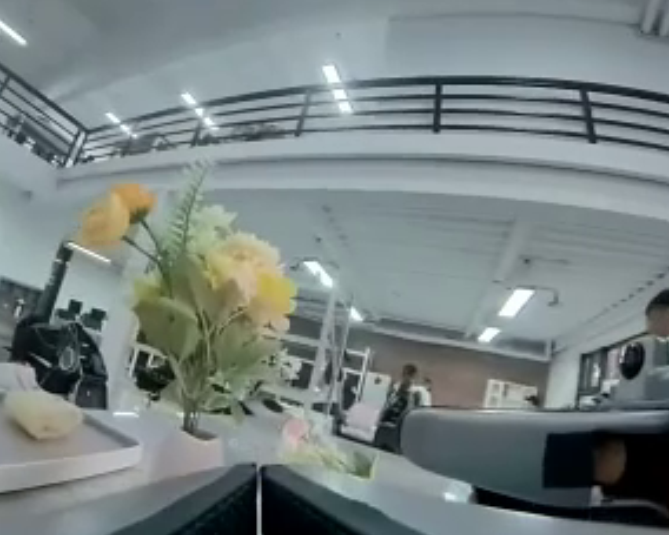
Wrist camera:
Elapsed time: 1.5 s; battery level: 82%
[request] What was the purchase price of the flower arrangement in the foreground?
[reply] The purchase price of the flower arrangement cannot be determined from the photo.
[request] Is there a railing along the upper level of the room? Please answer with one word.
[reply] Yes
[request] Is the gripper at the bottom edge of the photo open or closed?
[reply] The gripper appears to be closed.
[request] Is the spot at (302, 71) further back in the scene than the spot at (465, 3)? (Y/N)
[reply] Y
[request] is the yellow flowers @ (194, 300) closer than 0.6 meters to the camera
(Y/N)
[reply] Y
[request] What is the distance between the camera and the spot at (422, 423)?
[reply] around 0.13 meters
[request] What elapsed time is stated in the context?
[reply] The stated elapsed time is 1.5 s.
